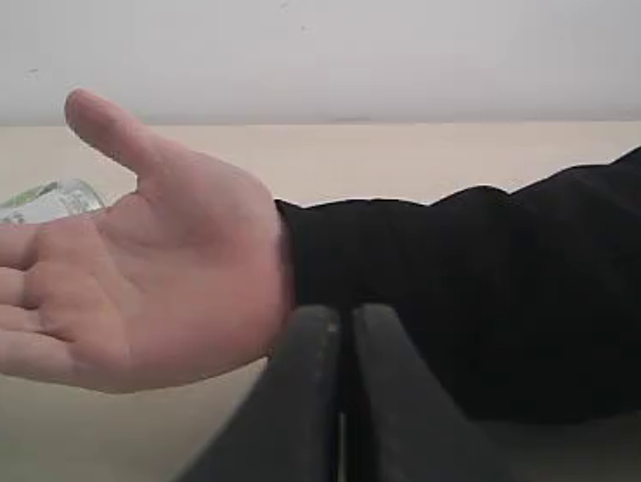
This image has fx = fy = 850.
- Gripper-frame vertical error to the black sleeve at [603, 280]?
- down by 3.5 in
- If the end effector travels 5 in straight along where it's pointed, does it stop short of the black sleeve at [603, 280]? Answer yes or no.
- yes
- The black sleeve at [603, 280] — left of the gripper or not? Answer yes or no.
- no
